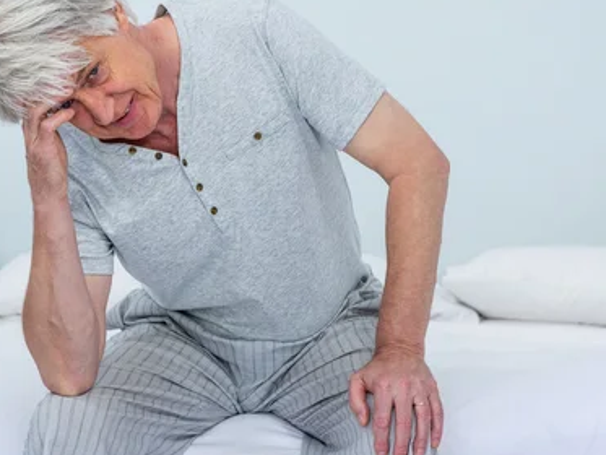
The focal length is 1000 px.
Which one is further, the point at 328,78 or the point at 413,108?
the point at 413,108

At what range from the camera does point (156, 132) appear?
1.33 metres

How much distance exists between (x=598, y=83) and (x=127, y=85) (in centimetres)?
205

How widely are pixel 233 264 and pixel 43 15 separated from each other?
0.40m

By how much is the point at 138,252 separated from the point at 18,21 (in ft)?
1.14

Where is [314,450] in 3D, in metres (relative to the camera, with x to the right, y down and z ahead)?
(0.01, 0.27, 1.23)

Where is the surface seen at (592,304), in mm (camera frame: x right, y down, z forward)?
(650, 173, 2291)

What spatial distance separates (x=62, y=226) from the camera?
1.22 metres

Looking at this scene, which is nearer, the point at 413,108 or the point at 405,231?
the point at 405,231

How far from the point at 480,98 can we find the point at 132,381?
1949 mm

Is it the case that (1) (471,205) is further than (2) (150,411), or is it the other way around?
(1) (471,205)

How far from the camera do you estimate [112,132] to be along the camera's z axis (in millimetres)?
1254

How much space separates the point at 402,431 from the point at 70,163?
58 centimetres

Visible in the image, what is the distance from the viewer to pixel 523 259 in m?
2.45

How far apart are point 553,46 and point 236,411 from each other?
6.41 ft

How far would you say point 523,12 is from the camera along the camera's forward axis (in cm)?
297

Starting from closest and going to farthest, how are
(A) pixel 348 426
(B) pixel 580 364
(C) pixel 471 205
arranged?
(A) pixel 348 426 → (B) pixel 580 364 → (C) pixel 471 205

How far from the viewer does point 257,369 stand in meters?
1.38

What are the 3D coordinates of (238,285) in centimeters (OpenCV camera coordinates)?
(-9, 8, 132)

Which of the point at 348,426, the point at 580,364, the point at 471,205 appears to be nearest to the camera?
the point at 348,426

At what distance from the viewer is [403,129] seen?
1289 mm

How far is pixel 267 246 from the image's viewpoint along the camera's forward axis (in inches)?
51.4

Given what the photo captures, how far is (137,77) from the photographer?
1.23 meters
